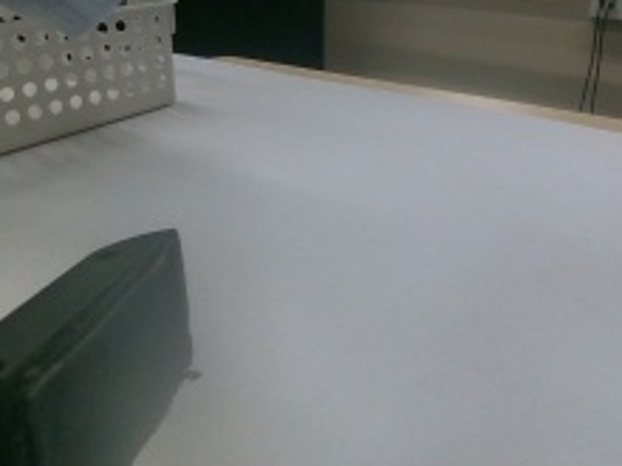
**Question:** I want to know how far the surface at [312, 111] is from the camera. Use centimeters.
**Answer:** about 50.0 cm

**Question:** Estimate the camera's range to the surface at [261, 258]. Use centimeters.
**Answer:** about 30.0 cm

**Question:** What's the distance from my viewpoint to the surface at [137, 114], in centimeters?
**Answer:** about 51.1 cm

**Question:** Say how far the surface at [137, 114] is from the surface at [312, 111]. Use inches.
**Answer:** about 5.4 in

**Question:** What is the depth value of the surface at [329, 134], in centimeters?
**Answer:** about 44.9 cm

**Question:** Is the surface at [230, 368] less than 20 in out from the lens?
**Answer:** yes

